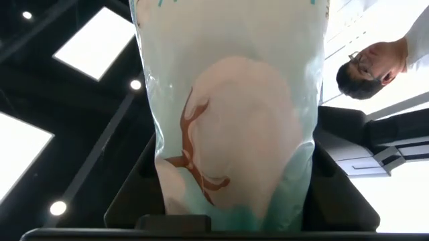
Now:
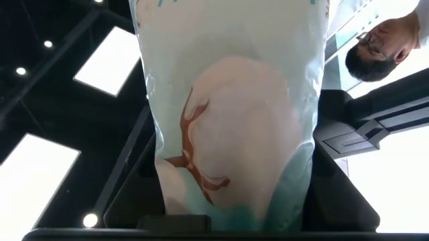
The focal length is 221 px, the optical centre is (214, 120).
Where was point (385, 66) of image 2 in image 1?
[371, 86]
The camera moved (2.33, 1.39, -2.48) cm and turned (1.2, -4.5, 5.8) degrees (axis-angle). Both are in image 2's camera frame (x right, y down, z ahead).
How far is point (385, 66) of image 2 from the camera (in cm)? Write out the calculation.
Same point in image 1: (371, 86)
Lens distortion: small
Without the rotation = (371, 86) rotated by (-1.2, 4.5, -5.8) degrees = (394, 71)
Parallax in x = 394 - 385 = 9 px, too small to triangulate
Depth ≈ 86.0 cm
